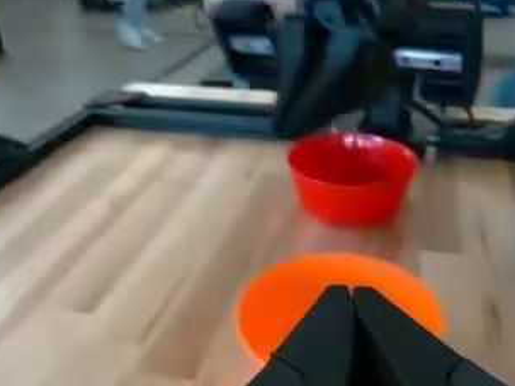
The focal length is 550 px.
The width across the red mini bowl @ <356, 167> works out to 103mm.
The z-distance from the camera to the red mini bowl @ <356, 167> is 552mm.
